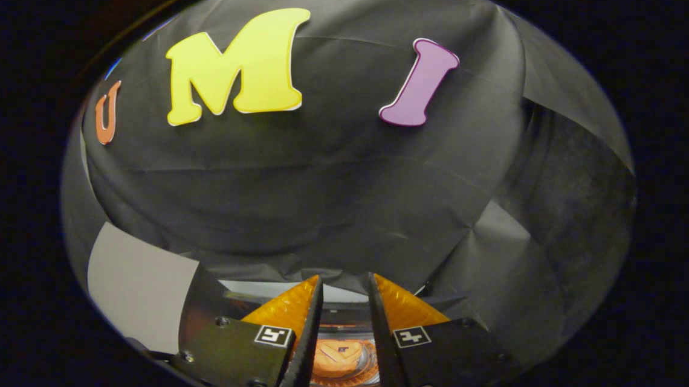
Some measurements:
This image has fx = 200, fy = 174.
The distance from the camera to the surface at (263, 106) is 335 mm.
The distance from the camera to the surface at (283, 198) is 546 mm.
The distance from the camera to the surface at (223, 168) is 443 mm.
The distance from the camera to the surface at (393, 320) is 78 mm.
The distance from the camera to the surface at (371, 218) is 646 mm.
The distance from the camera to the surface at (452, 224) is 599 mm.
